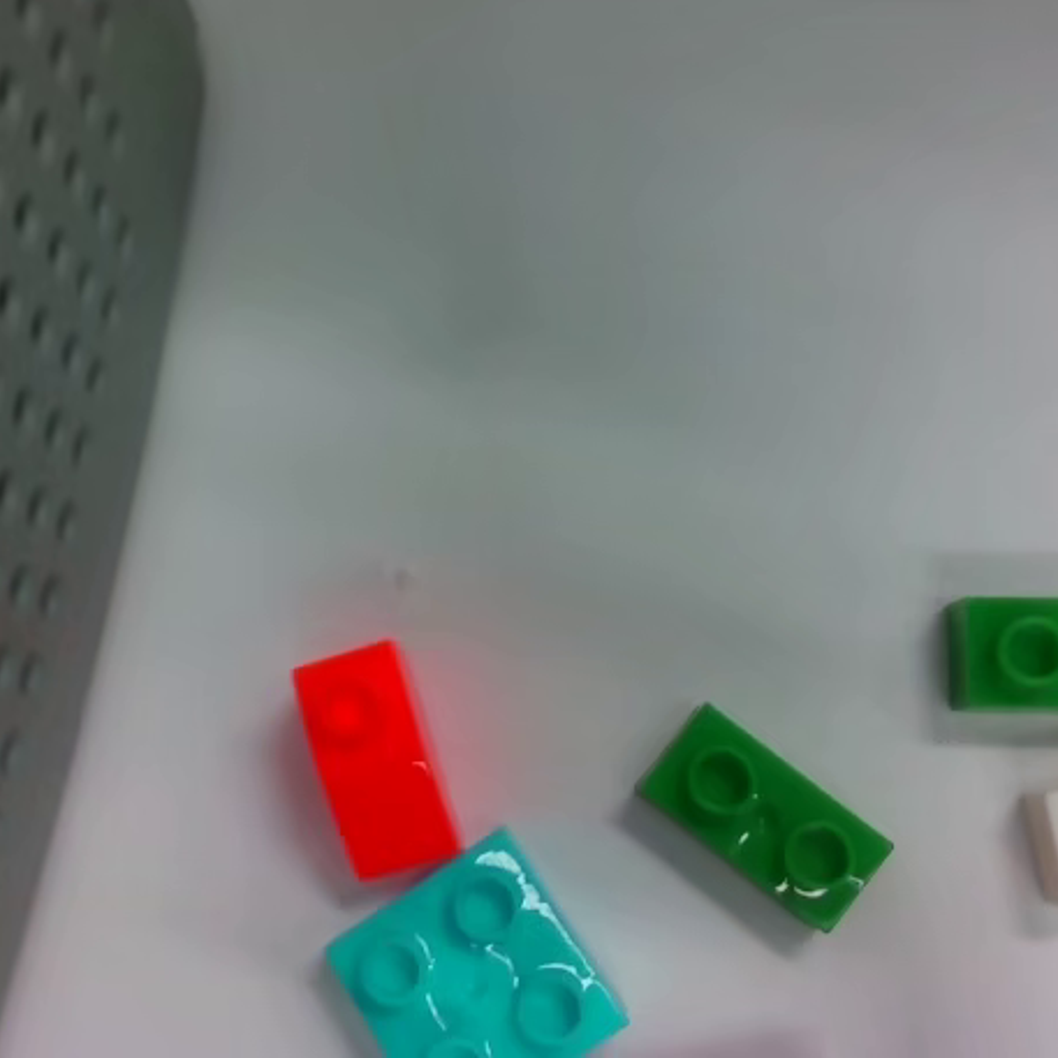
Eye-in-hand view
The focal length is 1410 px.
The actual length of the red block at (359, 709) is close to 31 millimetres.
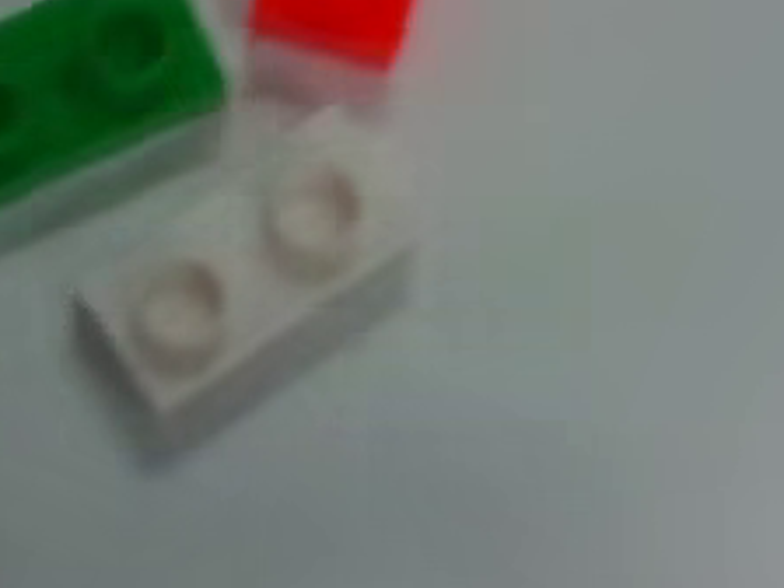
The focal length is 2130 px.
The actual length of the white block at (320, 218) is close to 33 millimetres.
